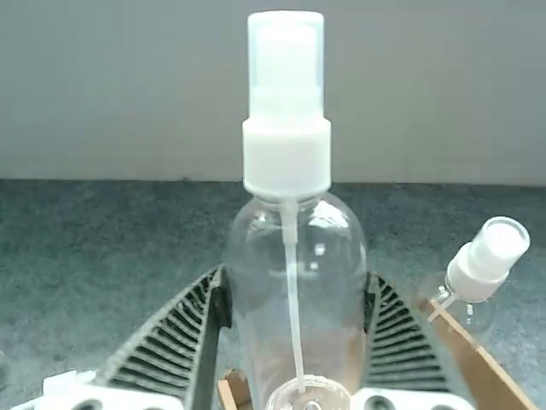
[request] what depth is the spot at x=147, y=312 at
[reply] 28 centimeters
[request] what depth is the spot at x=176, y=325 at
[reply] 10 centimeters
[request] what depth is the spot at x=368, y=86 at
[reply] 35 centimeters
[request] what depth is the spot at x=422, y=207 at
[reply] 40 centimeters
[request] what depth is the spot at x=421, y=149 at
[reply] 40 centimeters
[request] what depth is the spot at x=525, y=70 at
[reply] 35 centimeters
